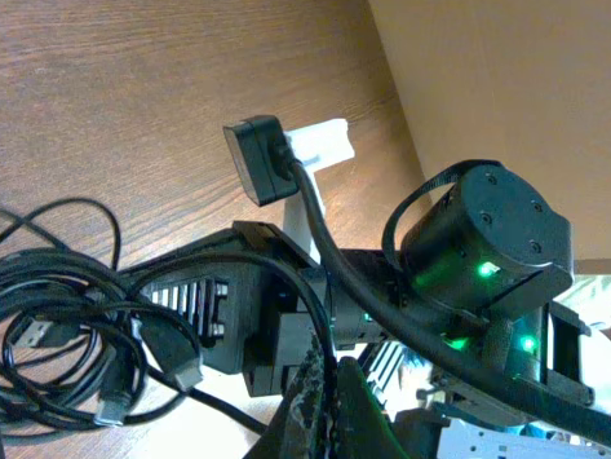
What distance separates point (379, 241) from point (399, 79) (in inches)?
13.92

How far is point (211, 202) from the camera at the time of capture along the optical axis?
46.2 cm

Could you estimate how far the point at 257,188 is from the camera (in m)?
0.20

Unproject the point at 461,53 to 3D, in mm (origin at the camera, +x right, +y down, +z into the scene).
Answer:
(292, -328, 760)

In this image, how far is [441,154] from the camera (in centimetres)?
87.3

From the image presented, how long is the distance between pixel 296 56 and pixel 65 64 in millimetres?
332

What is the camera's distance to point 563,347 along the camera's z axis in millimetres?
240

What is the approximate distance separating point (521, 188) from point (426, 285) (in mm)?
66

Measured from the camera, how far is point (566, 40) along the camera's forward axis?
2.152ft

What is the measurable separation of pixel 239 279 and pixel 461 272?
0.10 metres

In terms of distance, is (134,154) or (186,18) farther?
(186,18)

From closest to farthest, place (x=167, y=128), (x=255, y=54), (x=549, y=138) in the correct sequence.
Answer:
(x=167, y=128)
(x=255, y=54)
(x=549, y=138)

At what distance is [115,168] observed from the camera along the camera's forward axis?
386 millimetres

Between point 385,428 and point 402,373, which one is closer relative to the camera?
point 385,428

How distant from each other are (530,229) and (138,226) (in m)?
0.33

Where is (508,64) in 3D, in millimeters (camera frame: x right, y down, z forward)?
(363, -296, 721)

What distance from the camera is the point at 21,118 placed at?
1.096 feet

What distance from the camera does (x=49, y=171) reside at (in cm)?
34.5

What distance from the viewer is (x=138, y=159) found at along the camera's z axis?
0.40 metres

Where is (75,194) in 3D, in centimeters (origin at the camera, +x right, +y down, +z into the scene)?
(-18.8, -2.9, 35.8)

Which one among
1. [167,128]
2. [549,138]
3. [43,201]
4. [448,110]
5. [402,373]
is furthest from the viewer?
[448,110]

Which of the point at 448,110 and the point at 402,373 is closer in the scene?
the point at 402,373

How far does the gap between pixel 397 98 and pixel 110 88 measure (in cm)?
61.1
